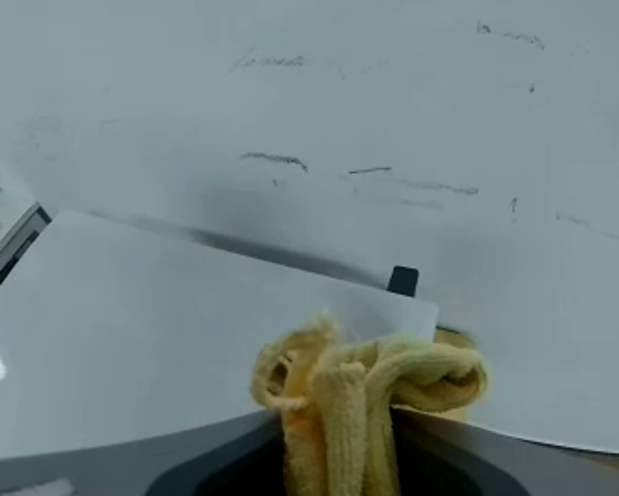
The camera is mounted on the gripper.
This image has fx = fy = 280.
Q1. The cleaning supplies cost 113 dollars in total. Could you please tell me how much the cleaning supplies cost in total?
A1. The cleaning supplies cost 113 dollars in total.

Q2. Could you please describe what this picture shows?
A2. A gripper at the bottom of the view holds a bunched yellow cloth in front of a white surface covered in faint dark marks, with a plain white panel or sheet on the left.

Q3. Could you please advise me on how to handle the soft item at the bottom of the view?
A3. Grip a bunched fold firmly.

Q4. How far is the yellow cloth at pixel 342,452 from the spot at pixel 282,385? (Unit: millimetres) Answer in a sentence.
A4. It comes to 32mm.

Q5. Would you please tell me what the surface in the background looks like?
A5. It is a smooth white surface with faint dark scribbles and smudges on it.

